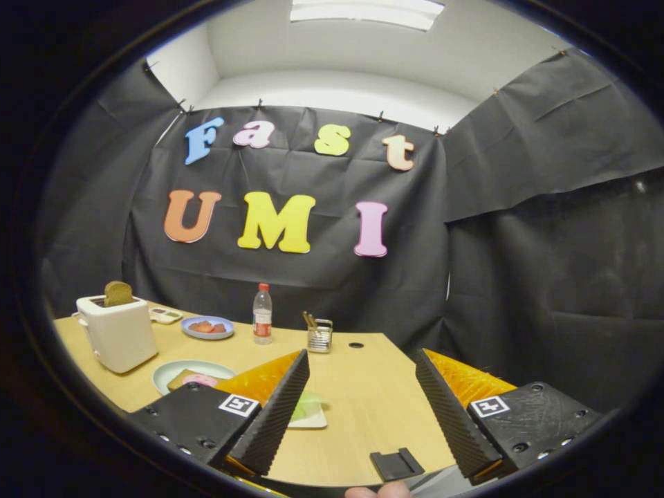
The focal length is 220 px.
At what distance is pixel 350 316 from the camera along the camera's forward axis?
107.0cm

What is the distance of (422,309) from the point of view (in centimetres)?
105.5

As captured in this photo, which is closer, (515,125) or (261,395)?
(261,395)

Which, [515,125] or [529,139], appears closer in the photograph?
[529,139]

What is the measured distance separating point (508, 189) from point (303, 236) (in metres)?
0.954

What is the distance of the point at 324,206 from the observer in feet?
3.664

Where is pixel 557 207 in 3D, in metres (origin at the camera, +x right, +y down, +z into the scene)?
(0.711, -0.168, 0.423)

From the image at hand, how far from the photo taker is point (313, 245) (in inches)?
42.76

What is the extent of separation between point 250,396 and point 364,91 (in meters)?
2.226

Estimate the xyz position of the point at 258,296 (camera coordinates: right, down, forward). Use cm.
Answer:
(-25.1, 17.6, 70.1)

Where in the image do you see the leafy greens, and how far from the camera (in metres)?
(306, 407), 0.323 metres

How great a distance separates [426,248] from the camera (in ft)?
3.576

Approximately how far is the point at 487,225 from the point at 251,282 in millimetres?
1135

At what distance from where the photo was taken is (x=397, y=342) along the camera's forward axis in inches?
41.36

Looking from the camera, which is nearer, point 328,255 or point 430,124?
point 328,255

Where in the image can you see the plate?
[167,375]

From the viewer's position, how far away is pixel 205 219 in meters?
1.027

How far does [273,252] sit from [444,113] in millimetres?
2052

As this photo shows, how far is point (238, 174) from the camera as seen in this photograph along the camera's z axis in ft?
3.542

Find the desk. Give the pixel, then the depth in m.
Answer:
(352, 373), 0.512 m
